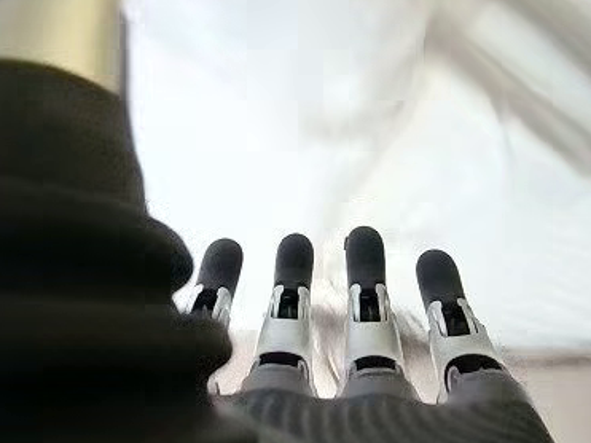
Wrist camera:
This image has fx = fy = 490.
Does this frame include the duvet? Yes
